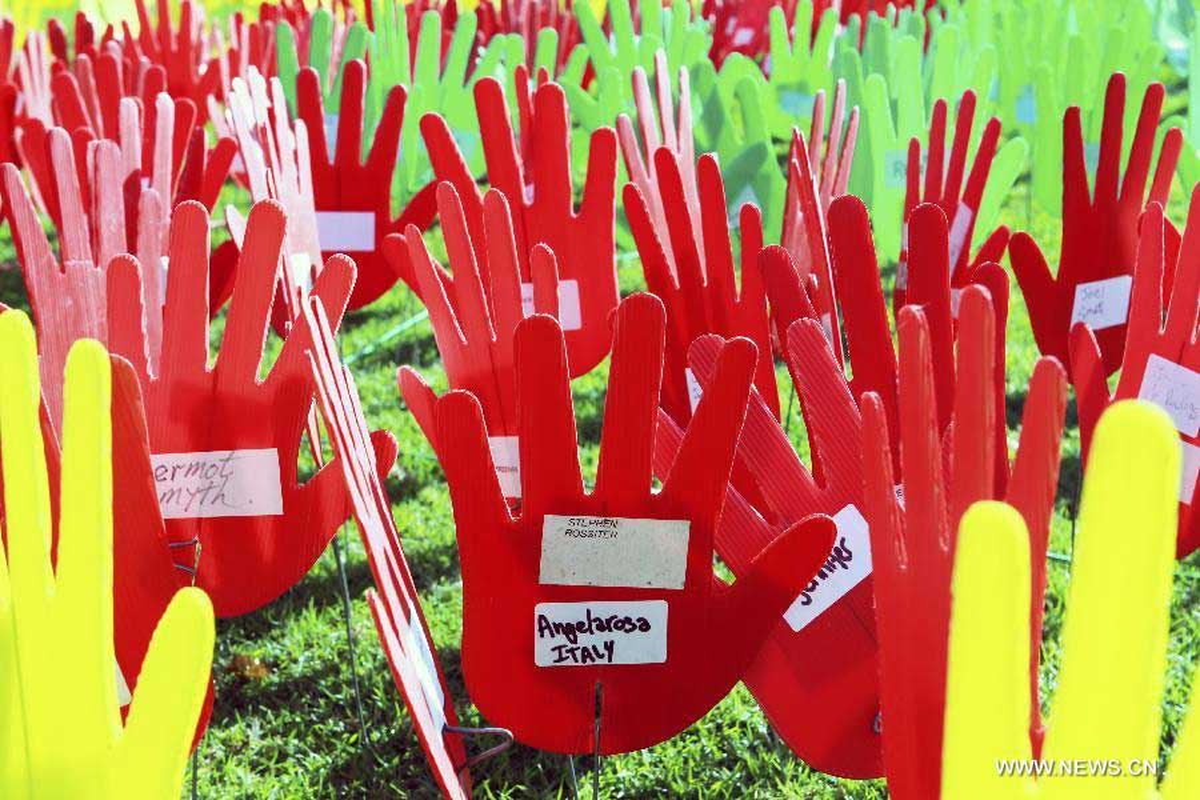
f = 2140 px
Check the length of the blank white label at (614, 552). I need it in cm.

Roughly 10 centimeters.

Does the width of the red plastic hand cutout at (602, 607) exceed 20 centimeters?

Yes.

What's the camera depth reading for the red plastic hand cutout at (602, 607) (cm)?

Roughly 145 centimeters.

